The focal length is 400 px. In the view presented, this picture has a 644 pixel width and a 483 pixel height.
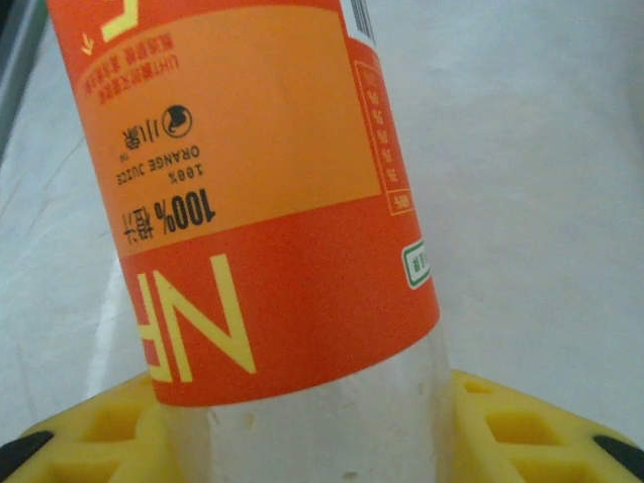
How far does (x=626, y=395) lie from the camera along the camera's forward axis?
7.78 inches

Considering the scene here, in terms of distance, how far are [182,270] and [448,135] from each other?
204 millimetres

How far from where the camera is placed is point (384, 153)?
65mm

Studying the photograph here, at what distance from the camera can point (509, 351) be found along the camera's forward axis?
0.20 meters

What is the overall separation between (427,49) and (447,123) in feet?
0.17

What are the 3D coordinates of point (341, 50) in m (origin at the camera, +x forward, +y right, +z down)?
(0.061, 0.003, -0.029)

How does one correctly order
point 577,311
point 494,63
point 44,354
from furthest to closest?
1. point 494,63
2. point 577,311
3. point 44,354

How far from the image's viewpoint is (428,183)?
216 mm

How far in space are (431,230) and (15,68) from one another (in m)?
0.23

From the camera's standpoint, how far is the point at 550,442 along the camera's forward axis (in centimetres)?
6.1

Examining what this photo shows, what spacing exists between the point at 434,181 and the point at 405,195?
0.516 feet

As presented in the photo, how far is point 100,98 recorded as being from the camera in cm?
5.7

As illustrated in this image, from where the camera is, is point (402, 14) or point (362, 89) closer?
point (362, 89)

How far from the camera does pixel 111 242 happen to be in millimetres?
185

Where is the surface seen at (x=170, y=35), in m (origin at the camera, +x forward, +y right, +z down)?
(0.053, -0.020, -0.028)

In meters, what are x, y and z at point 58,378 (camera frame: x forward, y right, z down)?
(0.167, -0.113, 0.059)

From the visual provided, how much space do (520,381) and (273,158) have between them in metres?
0.19

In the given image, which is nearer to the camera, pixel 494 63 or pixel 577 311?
pixel 577 311

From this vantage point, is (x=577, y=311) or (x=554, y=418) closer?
(x=554, y=418)

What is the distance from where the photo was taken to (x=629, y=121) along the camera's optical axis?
0.809 feet

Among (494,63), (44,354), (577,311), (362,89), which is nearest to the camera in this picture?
(362,89)

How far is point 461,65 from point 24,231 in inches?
9.97

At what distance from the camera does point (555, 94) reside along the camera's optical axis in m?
0.24
